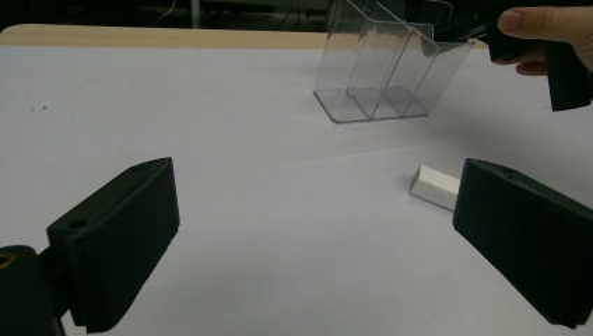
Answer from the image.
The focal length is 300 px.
Please report the distance between the lens and the block @ (x=432, y=186). Reply in plain English.

Depth: 244 mm.

Estimate the real-world distance between the block @ (x=432, y=186) and the surface at (x=193, y=304). Reply in plain English.

About 193 mm.

Estimate the camera's range to the organizer @ (x=381, y=69). Reply in plain English.

I'd say 272 mm.

I want to know how far the surface at (x=195, y=146) is from the camera. Reply in plain English.

The surface at (x=195, y=146) sits about 246 mm away.

How far from the organizer @ (x=381, y=69) is the surface at (x=406, y=221)? Reply in plain English.

I get 136 mm.

